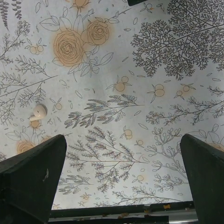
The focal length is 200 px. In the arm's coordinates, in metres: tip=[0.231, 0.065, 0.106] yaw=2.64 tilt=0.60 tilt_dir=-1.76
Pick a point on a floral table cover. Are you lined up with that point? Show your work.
Floral table cover: pixel (204, 70)
Where the gripper would land if it went straight down: (141, 103)
Offset right in the picture ≈ 0.068 m
Offset up in the picture ≈ 0.042 m
Picture right, in the arm's axes = (cos(yaw), sin(yaw)) = (cos(2.64), sin(2.64)) = (-0.877, 0.481)
Picture up, in the arm's axes = (-sin(yaw), cos(yaw)) = (-0.481, -0.877)
Move = offset right × picture right + offset up × picture up = 0.068 × (-0.877, 0.481) + 0.042 × (-0.481, -0.877) = (-0.080, -0.004) m
Goal = tip + move = (0.231, 0.065) + (-0.080, -0.004) = (0.151, 0.061) m
Length of the move = √((-0.080)² + (-0.004)²) = 0.080 m
Lined up (within 0.02 m)? 0.080 ≥ 0.02, so no
